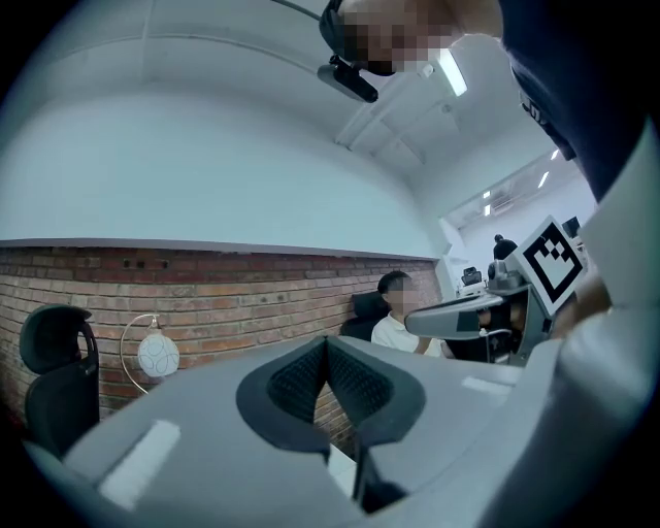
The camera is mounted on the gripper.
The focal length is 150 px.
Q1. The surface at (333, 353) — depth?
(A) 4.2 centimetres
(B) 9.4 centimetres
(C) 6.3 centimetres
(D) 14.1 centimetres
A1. (B)

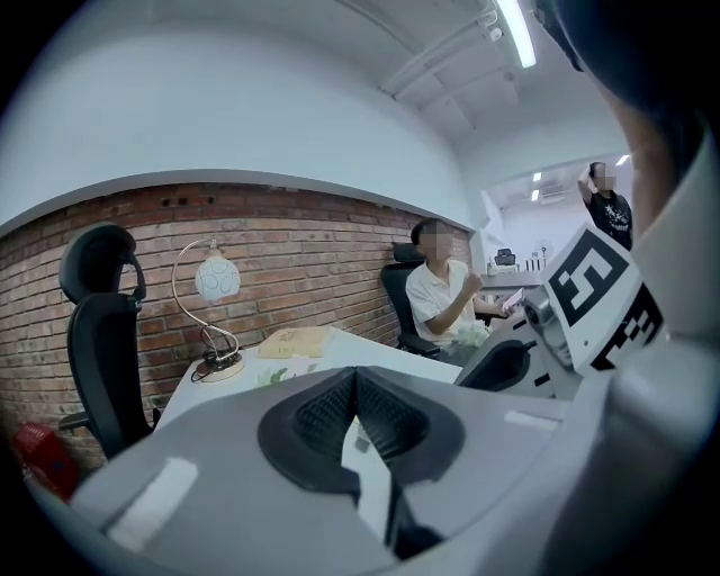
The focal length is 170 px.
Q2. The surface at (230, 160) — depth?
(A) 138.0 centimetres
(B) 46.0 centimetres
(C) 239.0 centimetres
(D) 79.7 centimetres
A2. (B)

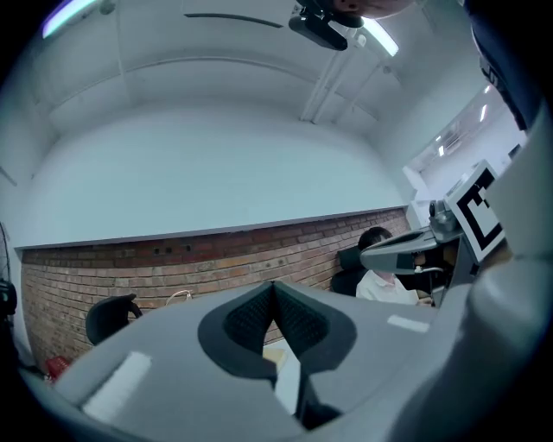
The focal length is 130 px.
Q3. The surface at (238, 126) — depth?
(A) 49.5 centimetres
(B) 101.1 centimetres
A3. (B)

